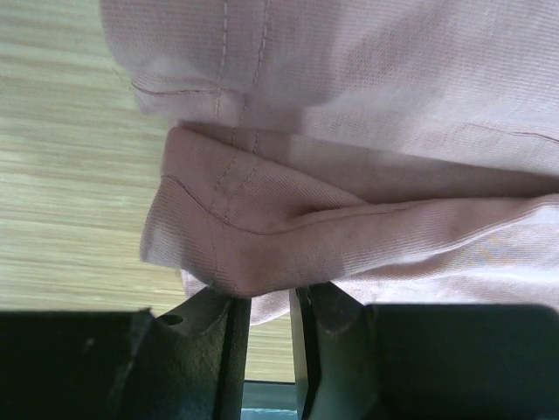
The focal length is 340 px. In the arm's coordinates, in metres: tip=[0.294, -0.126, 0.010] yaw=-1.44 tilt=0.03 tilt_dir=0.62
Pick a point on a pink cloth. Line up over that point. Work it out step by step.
Pink cloth: at (365, 144)
Spot straight below the gripper: (272, 251)
Error right in the image ≈ 0.029 m
Error up in the image ≈ 0.060 m
Image right, in the arm's axes = (cos(yaw), sin(yaw)) = (cos(-1.44), sin(-1.44)) = (0.130, -0.991)
Image up, in the arm's axes = (-sin(yaw), cos(yaw)) = (0.991, 0.130)
Move = error right × image right + error up × image up = 0.029 × (0.130, -0.991) + 0.060 × (0.991, 0.130) = (0.063, -0.021) m
New position = tip + move = (0.294, -0.126) + (0.063, -0.021) = (0.357, -0.147) m
Distance to move = √(0.063² + (-0.021)²) = 0.066 m
Lined up already (within 0.02 m)? 0.066 ≥ 0.02, so no
